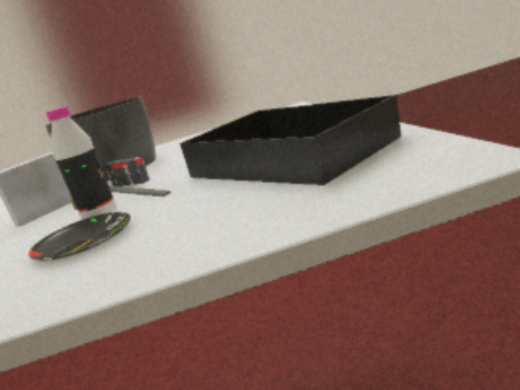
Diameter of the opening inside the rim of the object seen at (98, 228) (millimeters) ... 123
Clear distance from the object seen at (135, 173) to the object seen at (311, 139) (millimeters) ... 99
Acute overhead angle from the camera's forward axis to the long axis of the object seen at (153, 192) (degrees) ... 42
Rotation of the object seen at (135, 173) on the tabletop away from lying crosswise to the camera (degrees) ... 27
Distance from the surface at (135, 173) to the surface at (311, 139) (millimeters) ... 376
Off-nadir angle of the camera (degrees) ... 72
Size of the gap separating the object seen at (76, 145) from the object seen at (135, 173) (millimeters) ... 95
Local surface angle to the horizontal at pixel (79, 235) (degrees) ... 2
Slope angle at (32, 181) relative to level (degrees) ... 90
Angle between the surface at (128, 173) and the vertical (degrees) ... 0
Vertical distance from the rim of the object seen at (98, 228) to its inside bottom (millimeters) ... 7
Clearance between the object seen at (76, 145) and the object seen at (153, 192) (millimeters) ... 43
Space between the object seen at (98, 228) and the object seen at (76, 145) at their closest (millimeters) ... 13
